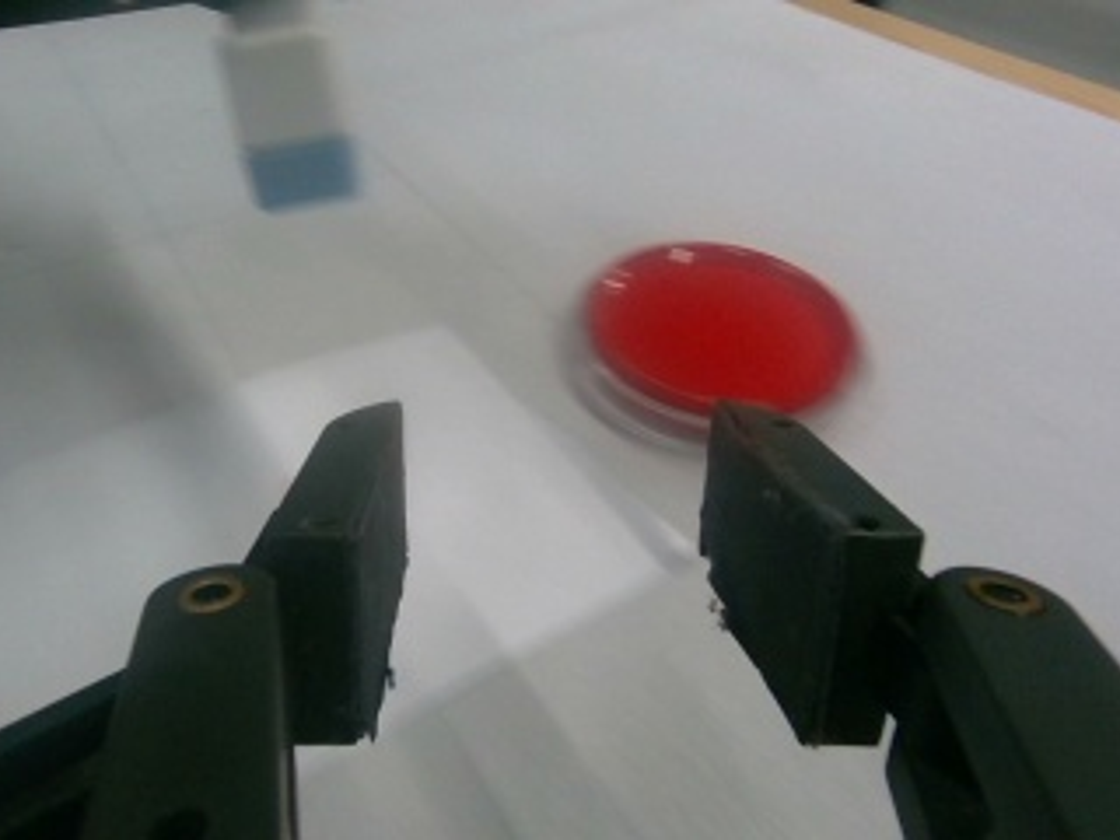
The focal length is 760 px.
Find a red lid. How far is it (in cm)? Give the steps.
Location: (719, 323)
Edge pixels: (594, 333), (849, 323)
Size in pixels = √((849 - 594)² + (333 - 323)²) = 255 px
Real size ≈ 7.2 cm
Distance = focal length × real size / size in pixels = 760 × 7.2 / 255 = 21.5 cm
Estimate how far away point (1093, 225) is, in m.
0.276
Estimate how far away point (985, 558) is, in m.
0.175
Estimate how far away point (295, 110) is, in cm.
11.2
